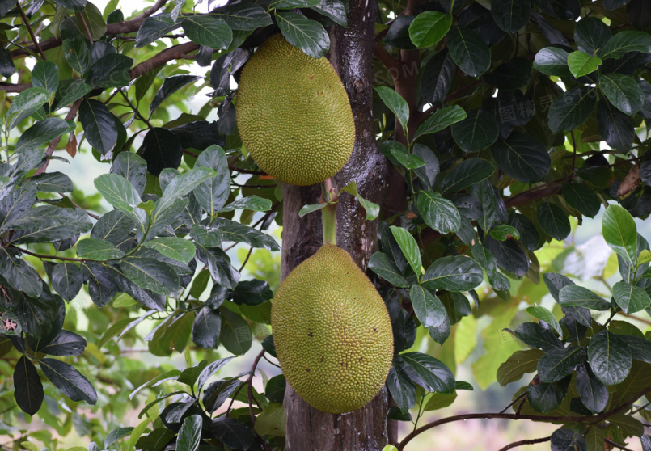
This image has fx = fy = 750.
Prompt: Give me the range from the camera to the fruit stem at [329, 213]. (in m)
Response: Roughly 1.648 m.

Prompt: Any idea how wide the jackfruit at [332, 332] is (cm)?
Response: That'd be about 23.5 cm.

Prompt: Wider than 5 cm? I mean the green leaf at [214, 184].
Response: Yes

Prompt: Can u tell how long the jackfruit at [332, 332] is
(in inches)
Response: close to 13.2 in

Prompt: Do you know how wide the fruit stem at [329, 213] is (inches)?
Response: Close to 1.1 in.

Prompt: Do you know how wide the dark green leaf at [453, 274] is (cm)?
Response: Best guess: 7.4 cm.

